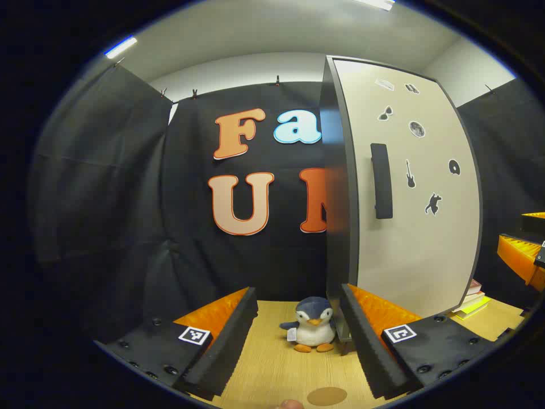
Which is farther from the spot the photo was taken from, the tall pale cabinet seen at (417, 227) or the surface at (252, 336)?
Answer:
the surface at (252, 336)
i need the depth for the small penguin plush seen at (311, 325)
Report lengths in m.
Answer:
0.379 metres
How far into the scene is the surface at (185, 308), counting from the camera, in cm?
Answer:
78.6 centimetres
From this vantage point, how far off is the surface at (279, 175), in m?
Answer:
0.794 metres
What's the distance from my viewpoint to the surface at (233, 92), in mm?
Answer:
896 millimetres
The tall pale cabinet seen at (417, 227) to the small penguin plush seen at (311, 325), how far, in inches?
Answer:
15.2 inches
